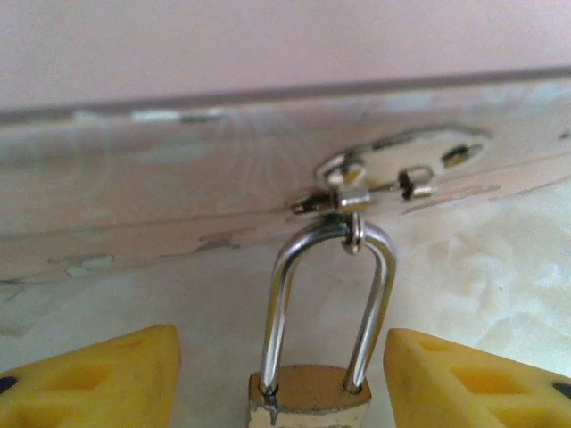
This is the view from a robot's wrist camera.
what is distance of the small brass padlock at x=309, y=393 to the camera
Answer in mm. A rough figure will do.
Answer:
~84 mm.
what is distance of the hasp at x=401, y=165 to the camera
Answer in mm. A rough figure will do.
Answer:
~47 mm.
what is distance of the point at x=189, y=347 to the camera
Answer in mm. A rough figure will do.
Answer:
~103 mm.
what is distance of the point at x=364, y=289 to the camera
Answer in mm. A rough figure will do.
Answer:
~117 mm.
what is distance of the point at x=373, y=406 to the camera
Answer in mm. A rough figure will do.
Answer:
~108 mm.
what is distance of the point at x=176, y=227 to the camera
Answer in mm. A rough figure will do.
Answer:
~63 mm.
